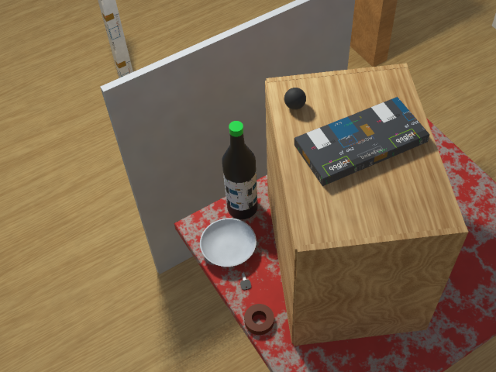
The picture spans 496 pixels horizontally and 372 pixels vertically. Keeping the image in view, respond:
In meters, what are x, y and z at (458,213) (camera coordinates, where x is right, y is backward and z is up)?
(0.361, -1.139, -0.047)

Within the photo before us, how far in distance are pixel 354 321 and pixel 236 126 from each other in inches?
18.54

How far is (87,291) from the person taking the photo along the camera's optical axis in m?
2.28

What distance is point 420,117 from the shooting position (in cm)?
127.2

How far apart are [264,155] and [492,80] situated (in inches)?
48.13

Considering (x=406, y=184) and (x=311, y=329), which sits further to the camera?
(x=311, y=329)

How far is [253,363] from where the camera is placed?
2108mm

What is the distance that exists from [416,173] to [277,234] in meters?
0.41

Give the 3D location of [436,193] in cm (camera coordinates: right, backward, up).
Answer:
(33.2, -116.6, -1.3)

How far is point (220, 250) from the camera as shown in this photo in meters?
1.57

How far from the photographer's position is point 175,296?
2.26 m

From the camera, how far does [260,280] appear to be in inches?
59.88

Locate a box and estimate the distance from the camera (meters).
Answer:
(360, 140), 1.213 meters

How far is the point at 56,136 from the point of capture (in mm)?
2705

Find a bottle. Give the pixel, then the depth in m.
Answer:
(239,175), 1.479 m

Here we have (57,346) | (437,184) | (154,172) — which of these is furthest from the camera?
(57,346)

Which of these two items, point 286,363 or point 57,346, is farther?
point 57,346

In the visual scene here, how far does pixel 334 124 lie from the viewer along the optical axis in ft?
4.07

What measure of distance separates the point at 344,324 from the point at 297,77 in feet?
1.69
